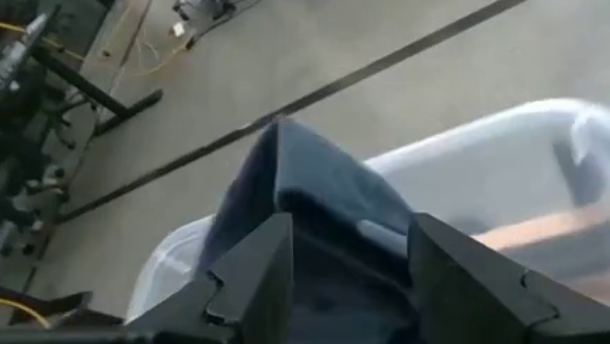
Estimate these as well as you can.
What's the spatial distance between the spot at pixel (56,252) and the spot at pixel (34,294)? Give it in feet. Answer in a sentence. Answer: Measured in 3D, the distance from the spot at pixel (56,252) to the spot at pixel (34,294) is 0.9ft.
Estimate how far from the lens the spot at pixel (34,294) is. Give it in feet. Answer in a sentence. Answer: The spot at pixel (34,294) sits 9.3ft from the camera.
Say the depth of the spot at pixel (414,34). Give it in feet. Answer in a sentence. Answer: The depth at the spot at pixel (414,34) is 5.8ft.
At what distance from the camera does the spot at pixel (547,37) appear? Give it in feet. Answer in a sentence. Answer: In camera coordinates, the spot at pixel (547,37) has a depth of 4.5ft.
